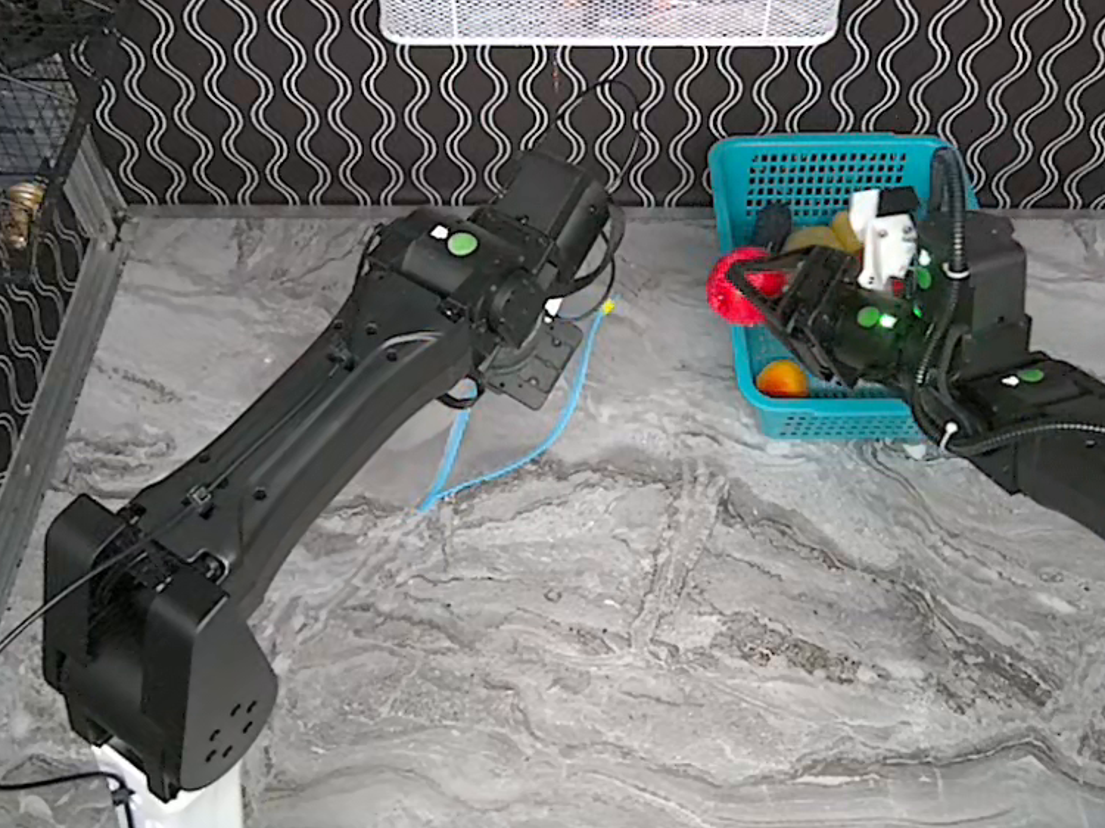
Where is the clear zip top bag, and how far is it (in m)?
(500, 433), 1.061 m
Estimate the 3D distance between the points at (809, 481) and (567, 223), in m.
0.471
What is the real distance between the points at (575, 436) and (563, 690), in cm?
24.6
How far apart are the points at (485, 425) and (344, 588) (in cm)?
21.0
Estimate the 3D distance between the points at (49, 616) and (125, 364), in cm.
65.5
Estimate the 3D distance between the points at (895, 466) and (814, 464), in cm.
7.6
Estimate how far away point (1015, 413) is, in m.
0.641
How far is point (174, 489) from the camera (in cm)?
48.9
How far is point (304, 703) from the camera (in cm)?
88.9
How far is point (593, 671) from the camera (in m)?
0.907
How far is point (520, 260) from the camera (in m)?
0.582
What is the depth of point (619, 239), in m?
0.682
